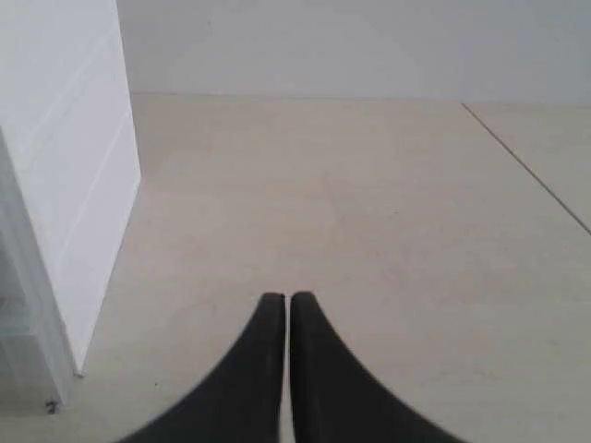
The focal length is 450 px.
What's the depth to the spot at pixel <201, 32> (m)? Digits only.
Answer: 0.594
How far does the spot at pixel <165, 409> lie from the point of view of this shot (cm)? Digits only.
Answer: 25.9
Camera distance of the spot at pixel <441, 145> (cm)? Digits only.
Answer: 56.6
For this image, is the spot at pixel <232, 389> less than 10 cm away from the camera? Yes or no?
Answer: yes
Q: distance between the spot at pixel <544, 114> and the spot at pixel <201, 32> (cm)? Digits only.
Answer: 50.2
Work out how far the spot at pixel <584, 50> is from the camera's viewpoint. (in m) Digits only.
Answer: 0.664
